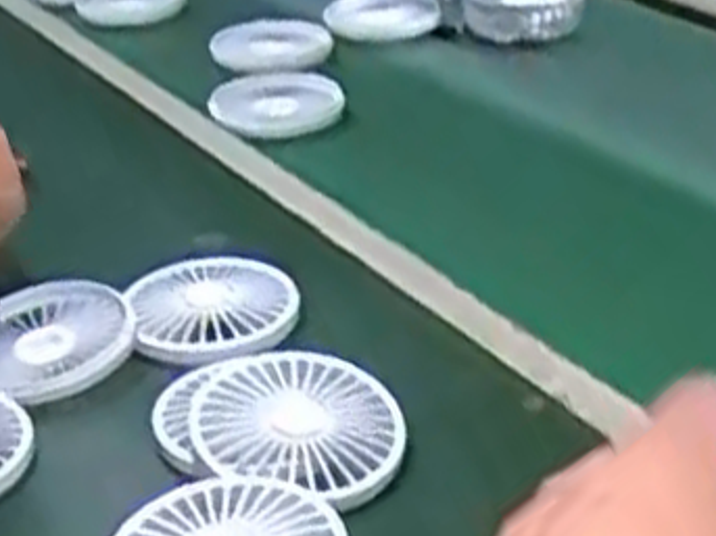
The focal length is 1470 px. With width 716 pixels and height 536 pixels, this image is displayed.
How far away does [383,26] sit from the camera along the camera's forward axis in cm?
115.6

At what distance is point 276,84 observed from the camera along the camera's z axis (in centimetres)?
103.9

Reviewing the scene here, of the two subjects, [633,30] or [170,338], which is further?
[633,30]

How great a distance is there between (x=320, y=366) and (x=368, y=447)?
0.166ft

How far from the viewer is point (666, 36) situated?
111.2 cm

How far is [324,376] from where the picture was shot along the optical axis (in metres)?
0.633

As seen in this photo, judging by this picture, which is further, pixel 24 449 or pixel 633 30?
pixel 633 30

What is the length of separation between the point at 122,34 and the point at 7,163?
47.4 centimetres

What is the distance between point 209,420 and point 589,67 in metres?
0.585

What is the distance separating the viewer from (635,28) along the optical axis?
1111 millimetres

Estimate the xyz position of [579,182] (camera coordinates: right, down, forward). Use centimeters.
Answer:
(15.3, -5.9, 104.7)

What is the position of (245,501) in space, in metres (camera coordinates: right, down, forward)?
(-0.042, 0.087, 0.543)

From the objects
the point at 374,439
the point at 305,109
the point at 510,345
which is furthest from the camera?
the point at 305,109

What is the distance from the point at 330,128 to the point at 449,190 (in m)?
0.095

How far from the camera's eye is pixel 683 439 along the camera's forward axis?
34.4cm

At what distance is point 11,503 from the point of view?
23.96 inches

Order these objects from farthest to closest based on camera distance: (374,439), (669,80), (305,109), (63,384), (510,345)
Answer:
(669,80) > (305,109) > (510,345) > (63,384) > (374,439)

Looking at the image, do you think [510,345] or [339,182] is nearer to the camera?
[510,345]

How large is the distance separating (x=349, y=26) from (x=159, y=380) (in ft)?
1.800

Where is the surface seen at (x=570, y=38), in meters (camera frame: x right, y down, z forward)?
(0.159, -0.173, 1.134)

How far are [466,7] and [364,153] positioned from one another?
0.659ft

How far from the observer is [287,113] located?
3.232ft

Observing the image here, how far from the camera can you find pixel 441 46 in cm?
116.7
